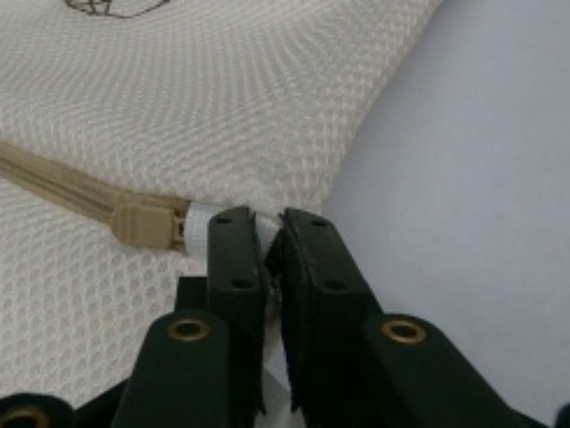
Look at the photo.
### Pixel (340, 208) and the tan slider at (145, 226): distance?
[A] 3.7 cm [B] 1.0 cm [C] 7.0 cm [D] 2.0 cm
[C]

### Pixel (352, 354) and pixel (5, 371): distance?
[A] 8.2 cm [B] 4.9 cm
[A]

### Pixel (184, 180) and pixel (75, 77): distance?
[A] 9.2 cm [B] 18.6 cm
[A]

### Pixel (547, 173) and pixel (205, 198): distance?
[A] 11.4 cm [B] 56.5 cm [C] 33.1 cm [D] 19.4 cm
[A]

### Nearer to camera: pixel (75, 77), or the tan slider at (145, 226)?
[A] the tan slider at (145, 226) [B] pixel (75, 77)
[A]

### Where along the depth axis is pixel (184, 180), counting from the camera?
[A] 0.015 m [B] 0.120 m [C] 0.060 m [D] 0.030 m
[B]

